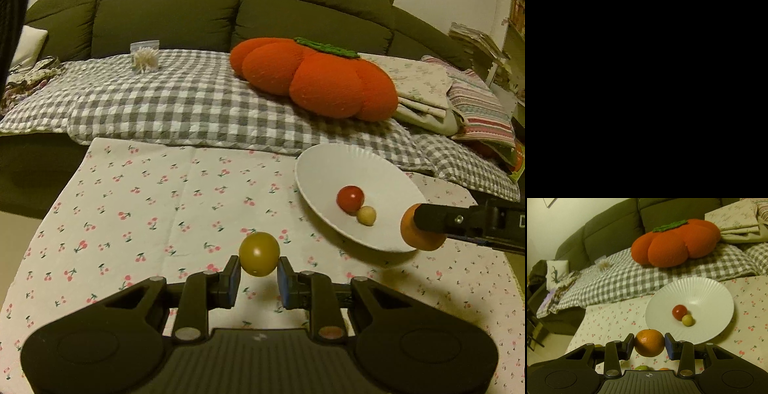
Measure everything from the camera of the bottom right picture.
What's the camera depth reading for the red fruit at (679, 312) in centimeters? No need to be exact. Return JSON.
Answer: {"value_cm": 28}
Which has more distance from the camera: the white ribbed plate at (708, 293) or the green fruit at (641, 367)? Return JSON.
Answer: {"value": "white ribbed plate"}
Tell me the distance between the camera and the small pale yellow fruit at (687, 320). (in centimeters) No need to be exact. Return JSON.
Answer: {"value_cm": 26}
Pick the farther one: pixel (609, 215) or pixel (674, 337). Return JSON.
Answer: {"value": "pixel (609, 215)"}
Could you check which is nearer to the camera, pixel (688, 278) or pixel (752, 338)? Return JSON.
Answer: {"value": "pixel (752, 338)"}
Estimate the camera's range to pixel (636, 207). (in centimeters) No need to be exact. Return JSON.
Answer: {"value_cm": 78}
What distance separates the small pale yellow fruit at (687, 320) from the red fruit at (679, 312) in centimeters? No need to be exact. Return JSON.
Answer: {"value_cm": 3}
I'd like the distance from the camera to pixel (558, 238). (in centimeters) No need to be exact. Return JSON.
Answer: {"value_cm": 117}
